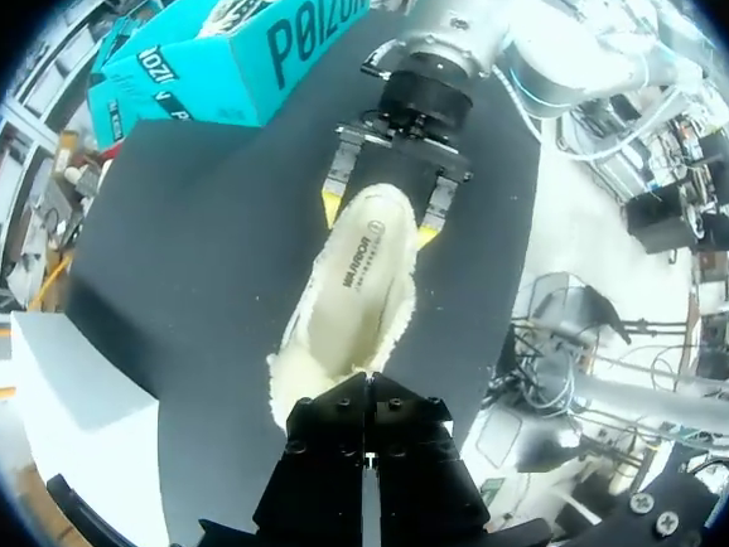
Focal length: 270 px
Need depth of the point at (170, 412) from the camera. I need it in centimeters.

The point at (170, 412) appears at a camera distance of 24.0 cm.

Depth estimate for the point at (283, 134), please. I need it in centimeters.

Seen from the camera, the point at (283, 134) lies at a depth of 30.7 cm.

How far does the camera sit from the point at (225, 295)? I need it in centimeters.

The z-distance from the camera to the point at (225, 295) is 27.3 cm.

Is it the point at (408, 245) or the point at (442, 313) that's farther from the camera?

Looking at the point at (408, 245) and the point at (442, 313), the one further back is the point at (442, 313).

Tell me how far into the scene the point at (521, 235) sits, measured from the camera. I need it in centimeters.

Measured from the camera, the point at (521, 235) is 32.4 cm away.

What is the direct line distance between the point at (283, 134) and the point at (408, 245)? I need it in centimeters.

The distance from the point at (283, 134) to the point at (408, 245) is 22.5 cm.

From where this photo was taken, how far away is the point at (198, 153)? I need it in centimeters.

The depth at the point at (198, 153) is 29.2 cm.

